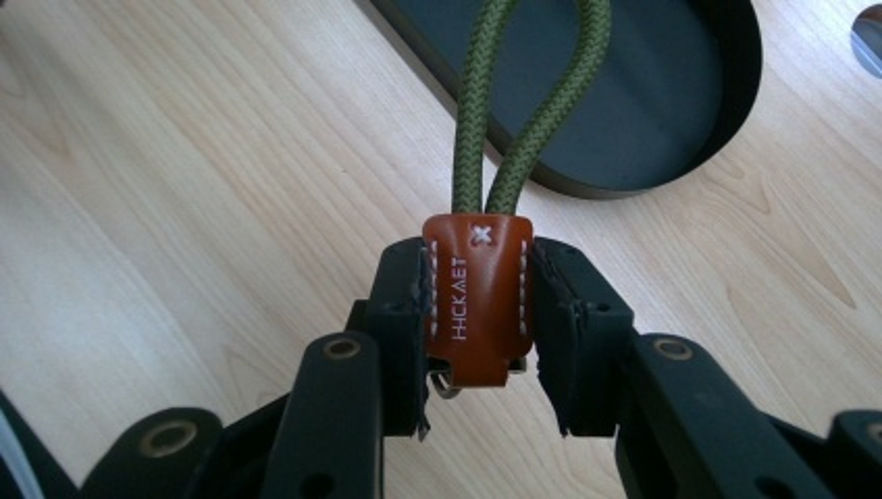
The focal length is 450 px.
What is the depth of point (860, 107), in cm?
26.7
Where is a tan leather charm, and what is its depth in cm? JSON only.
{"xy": [479, 321], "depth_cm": 9.7}
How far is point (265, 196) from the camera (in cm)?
24.9
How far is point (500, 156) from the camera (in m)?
0.257
